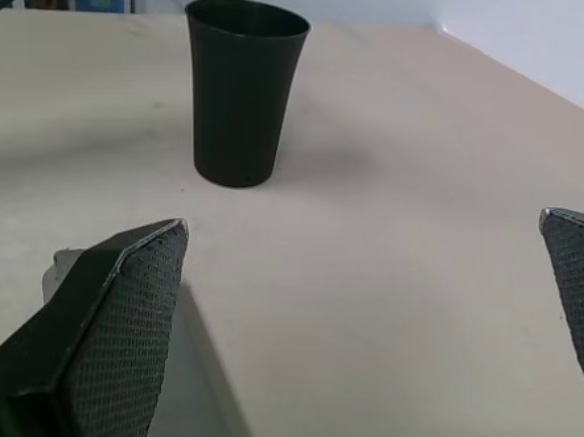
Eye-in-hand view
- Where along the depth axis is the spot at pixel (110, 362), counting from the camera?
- approx. 6.9 centimeters
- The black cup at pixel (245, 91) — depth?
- approx. 30.9 centimeters
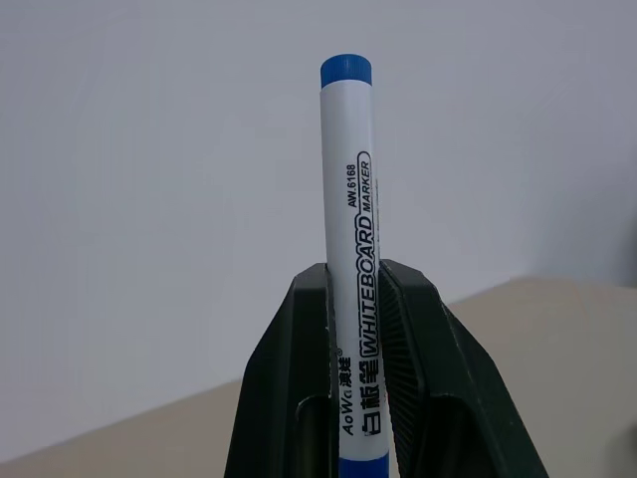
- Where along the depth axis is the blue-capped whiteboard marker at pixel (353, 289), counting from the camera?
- approx. 8.9 centimeters
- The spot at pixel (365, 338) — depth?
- approx. 8.9 centimeters
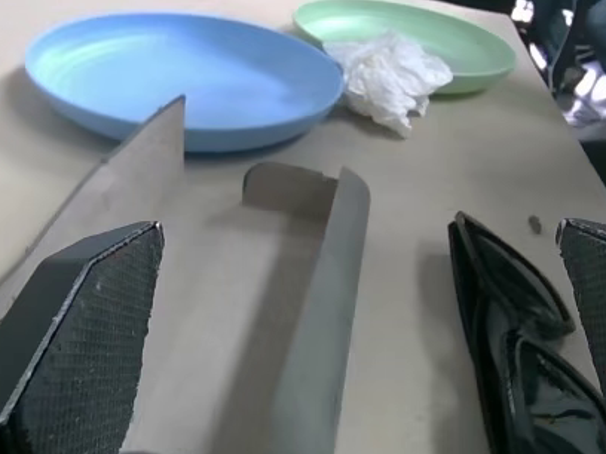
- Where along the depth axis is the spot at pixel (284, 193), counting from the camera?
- approx. 24.6 centimeters
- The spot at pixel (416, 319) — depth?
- approx. 20.9 centimeters
